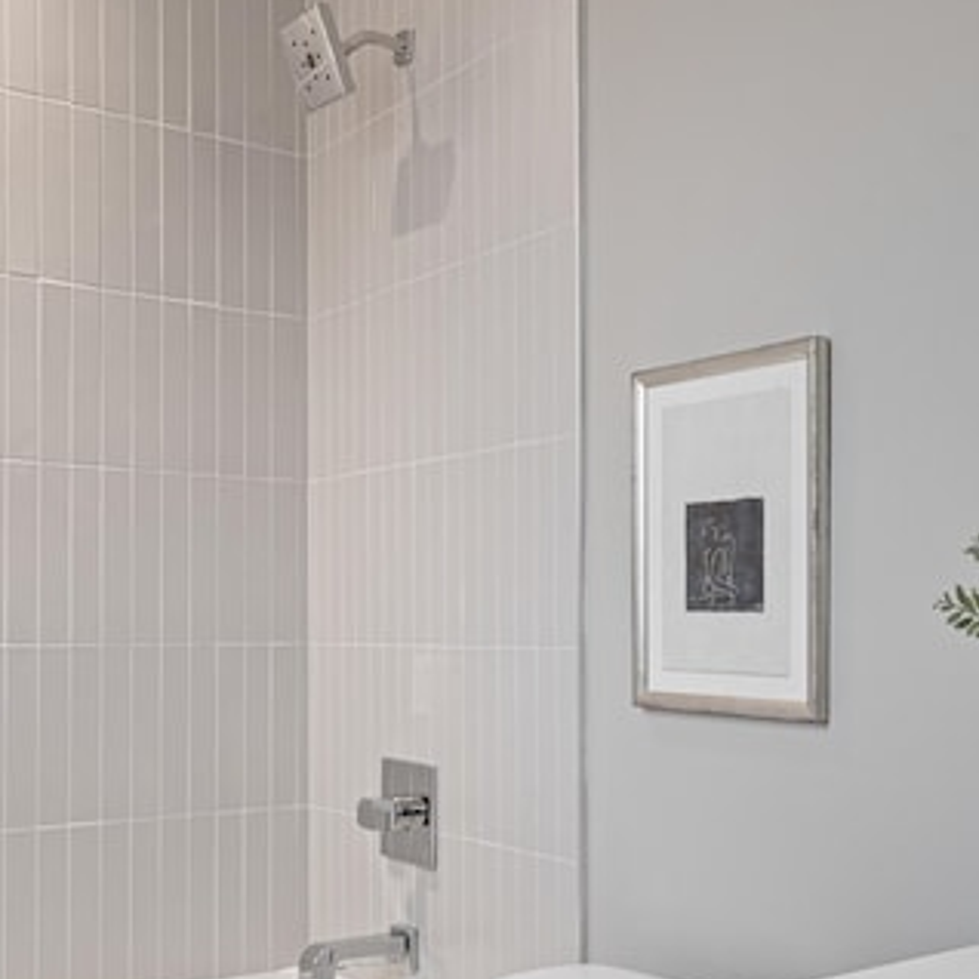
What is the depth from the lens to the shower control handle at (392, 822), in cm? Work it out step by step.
Edge pixels: (397, 757), (397, 866)
Physical size across the view ~ 17.7 cm
Apparent size = 866 - 757 = 109 px
Focal length ~ 1480 px
Distance from the camera = focal length * physical size / apparent size = 1480 * 17.7 / 109 = 240.3 cm
